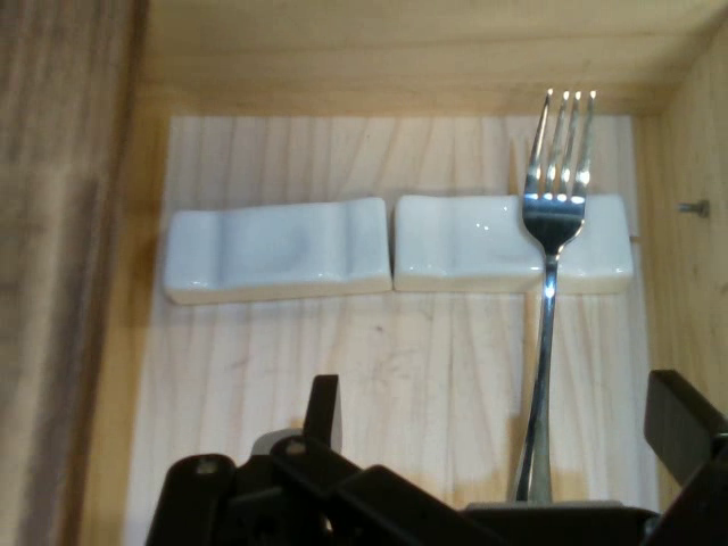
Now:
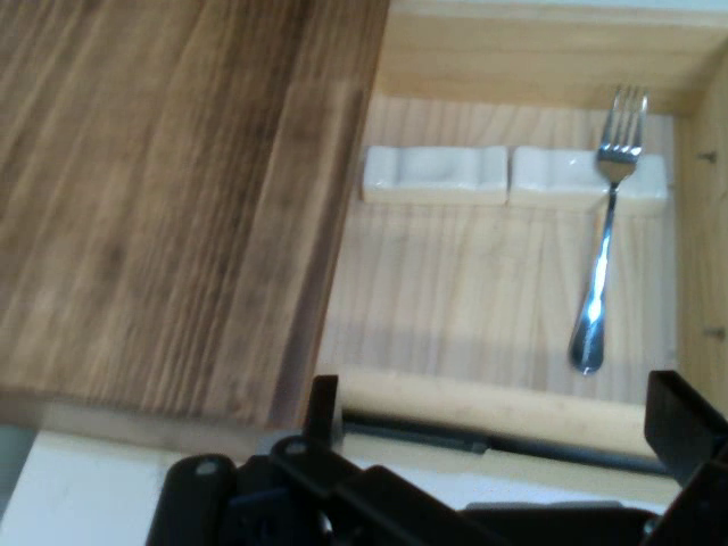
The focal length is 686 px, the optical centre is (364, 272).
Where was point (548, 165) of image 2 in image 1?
[449, 229]
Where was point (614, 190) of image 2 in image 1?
[553, 264]
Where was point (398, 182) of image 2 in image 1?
[223, 278]
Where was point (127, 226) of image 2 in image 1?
out of view
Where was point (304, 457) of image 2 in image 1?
on the gripper
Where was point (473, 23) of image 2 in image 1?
[303, 12]
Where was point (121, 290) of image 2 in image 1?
out of view
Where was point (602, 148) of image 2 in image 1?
[528, 198]
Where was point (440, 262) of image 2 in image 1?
[300, 395]
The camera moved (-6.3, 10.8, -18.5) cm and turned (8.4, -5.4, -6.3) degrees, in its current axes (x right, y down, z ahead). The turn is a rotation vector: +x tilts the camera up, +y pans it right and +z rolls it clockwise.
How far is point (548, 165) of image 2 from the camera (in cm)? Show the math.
Match in image 1: (449, 229)
Lens distortion: small
Corrected for the turn = (449, 229) rotated by (-8.4, 5.4, 6.3) degrees = (515, 343)
Parallax in y = 343 - 165 = 178 px
Pixels from centre = 343 - 272 = 71 px
Depth = (focal length · move down - pixels from centre · move ahead) / parallax = (686 · 10.8 - 71 · (-18.5)) / 178 = (7408.8 - (-1313.5)) / 178 = 8722.3 / 178 = 49.0 cm
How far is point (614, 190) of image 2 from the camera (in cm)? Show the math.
Match in image 1: (553, 264)
Lens distortion: small
Corrected for the turn = (553, 264) rotated by (-8.4, 5.4, 6.3) degrees = (621, 392)
Parallax in y = 392 - 190 = 202 px
Pixels from centre = 392 - 272 = 120 px
Depth = (focal length · move down - pixels from centre · move ahead) / parallax = (686 · 10.8 - 120 · (-18.5)) / 202 = (7408.8 - (-2220)) / 202 = 9628.8 / 202 = 47.7 cm
